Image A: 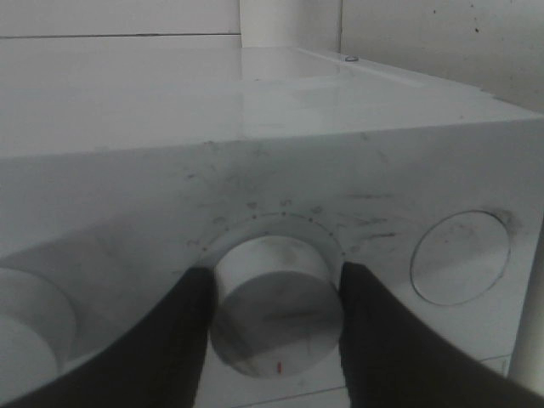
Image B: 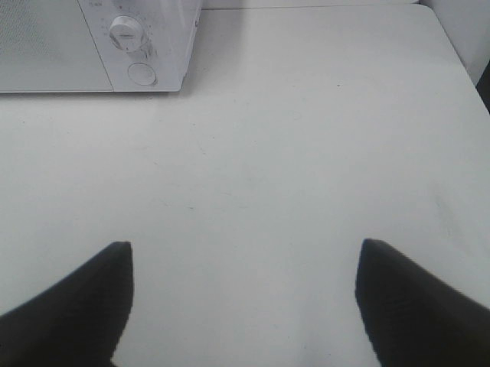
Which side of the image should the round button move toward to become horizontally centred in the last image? Right
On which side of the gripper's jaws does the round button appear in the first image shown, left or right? Right
